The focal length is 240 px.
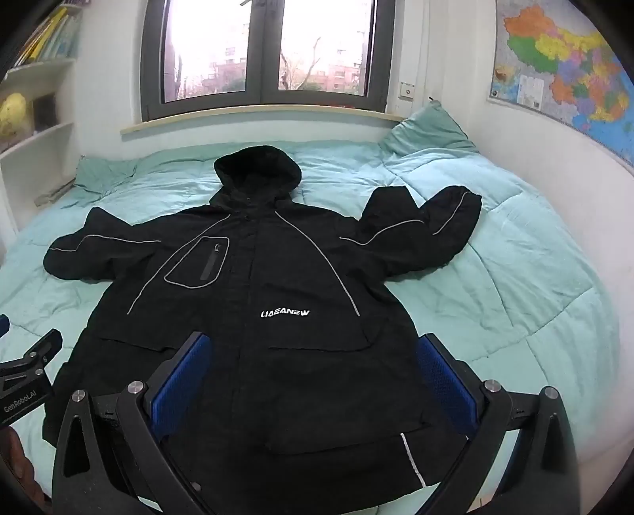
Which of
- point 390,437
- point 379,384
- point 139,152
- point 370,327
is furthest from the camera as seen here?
point 139,152

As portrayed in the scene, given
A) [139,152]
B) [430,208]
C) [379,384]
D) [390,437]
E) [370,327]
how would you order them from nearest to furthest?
[390,437] → [379,384] → [370,327] → [430,208] → [139,152]

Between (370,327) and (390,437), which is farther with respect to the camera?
(370,327)

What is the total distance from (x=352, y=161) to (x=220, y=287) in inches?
30.79

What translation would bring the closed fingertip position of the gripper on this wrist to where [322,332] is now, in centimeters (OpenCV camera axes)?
(0.9, 5.7, 20.5)

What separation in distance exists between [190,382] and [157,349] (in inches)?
9.98

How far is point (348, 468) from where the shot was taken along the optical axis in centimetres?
18.7

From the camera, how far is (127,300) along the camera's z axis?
0.322 m

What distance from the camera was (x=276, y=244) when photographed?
50.3 cm

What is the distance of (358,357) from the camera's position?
309 mm

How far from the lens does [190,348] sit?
0.094 m

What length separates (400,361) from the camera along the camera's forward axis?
1.009 ft

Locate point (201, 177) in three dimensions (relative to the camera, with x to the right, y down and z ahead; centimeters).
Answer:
(-40.5, -30.8, 77.7)

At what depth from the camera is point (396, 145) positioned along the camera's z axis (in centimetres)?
95.5

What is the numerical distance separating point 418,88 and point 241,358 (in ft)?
4.231

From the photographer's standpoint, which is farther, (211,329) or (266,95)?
(266,95)

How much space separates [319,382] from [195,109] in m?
1.168

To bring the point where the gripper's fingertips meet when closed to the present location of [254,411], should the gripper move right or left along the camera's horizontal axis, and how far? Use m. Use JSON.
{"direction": "left", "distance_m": 0.068}

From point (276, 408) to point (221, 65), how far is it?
1235mm

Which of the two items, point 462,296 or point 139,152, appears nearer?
point 462,296

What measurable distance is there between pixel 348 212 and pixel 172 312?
50.5cm

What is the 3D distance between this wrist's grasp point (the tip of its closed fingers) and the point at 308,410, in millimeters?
170

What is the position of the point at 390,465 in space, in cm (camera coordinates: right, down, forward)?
(8.0, 21.2, 18.7)

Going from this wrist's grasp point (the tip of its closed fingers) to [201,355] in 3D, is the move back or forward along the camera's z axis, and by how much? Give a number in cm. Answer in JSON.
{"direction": "back", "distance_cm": 2.8}

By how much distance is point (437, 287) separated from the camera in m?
0.444

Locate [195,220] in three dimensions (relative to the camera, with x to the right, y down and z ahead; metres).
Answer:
(-0.297, -0.110, 0.558)

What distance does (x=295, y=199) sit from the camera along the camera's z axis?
0.706 m
